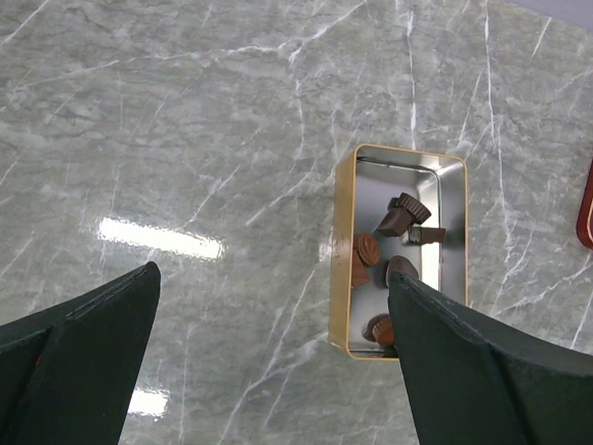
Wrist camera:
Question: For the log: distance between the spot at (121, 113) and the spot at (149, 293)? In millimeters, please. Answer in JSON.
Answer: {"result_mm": 287}

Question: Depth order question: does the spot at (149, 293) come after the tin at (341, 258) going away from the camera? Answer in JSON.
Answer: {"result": false}

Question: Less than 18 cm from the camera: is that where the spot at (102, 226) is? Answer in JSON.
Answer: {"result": false}

